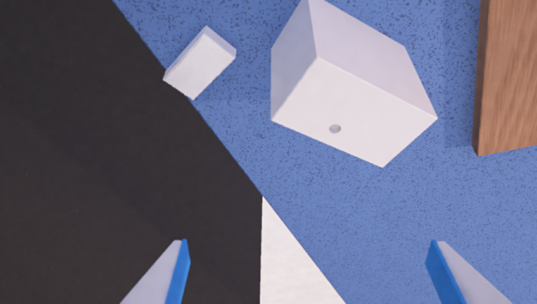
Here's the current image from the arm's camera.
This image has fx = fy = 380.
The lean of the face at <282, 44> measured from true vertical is 0°.
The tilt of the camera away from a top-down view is 45°.
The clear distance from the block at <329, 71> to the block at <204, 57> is 2.0 cm.
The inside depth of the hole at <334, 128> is 0.3 cm.
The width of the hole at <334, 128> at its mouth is 0.6 cm.
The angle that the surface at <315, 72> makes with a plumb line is 90°.
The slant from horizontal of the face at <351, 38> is 90°.
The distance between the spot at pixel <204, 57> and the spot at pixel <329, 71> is 8.4 cm.
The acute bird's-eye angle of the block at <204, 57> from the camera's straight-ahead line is 43°.
